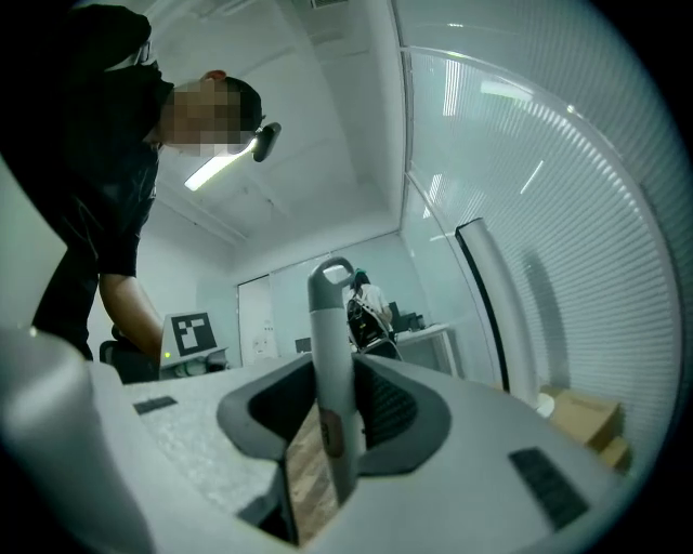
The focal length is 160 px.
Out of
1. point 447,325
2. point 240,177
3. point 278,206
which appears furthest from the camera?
point 278,206

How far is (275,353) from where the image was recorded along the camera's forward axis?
7.935 ft

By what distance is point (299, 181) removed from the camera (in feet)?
8.14

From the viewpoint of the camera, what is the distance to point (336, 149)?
211.2 centimetres

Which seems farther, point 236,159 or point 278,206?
point 278,206

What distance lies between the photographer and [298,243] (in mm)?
2790

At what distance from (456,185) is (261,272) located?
9.904ft

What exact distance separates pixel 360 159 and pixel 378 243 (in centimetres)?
144.2

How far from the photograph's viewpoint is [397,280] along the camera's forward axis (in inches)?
87.46

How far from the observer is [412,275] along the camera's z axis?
2.19 meters

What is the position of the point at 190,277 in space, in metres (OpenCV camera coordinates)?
(-2.479, 0.023, 2.093)

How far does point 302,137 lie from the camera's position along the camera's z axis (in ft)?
6.01

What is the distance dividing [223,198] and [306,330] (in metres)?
2.56

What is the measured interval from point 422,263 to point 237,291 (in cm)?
326.5

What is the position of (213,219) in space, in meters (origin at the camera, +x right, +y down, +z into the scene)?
(-2.325, -1.034, 2.426)

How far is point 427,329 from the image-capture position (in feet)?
5.66
